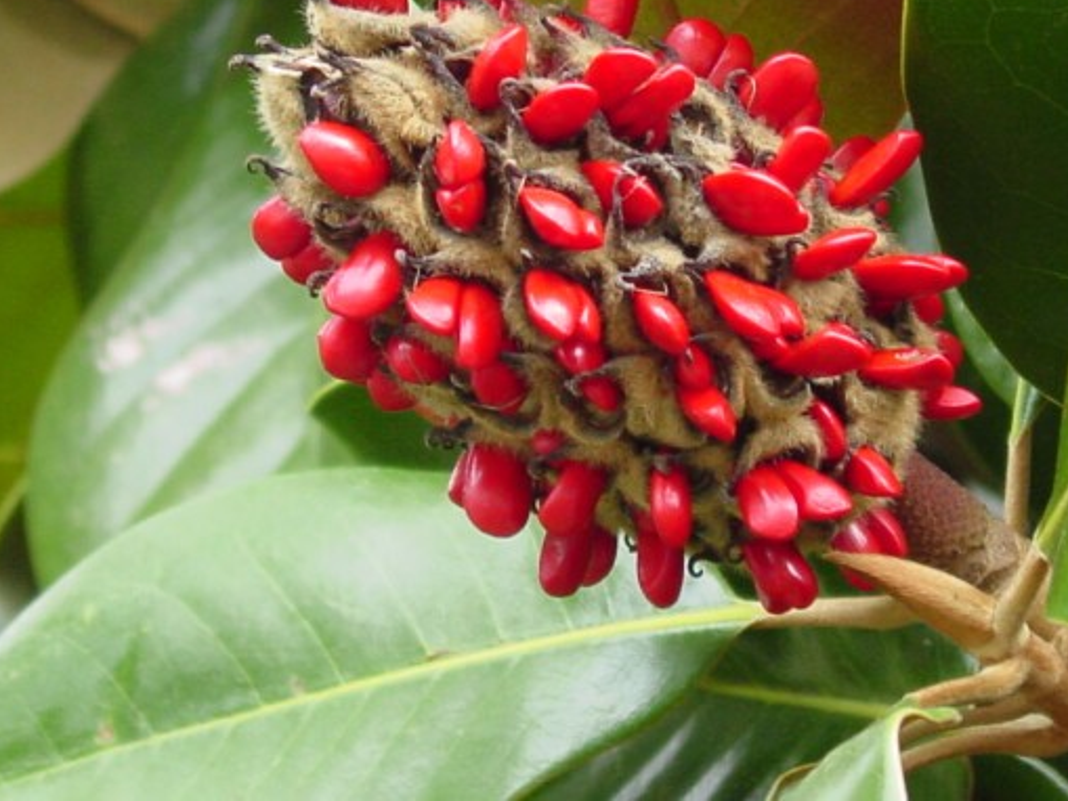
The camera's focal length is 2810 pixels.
At what distance from the camera does pixel (1022, 78) appear?
1: 150.9cm 2: 326.7cm 3: 69.7cm 4: 32.2cm
Answer: 4
How far is the cluster of red seeds from me, looking through this camera?
1: 49.9cm 2: 28.9cm 3: 86.1cm
Answer: 2
So is the red seed @ (907, 275) further from the camera than 80cm, would you say?
1: Yes 2: No
Answer: 2
Checking: how far is the red seed @ (907, 275) from the cluster of red seeds @ (609, 273)?
1: 3.7cm 2: 7.5cm
Answer: 1
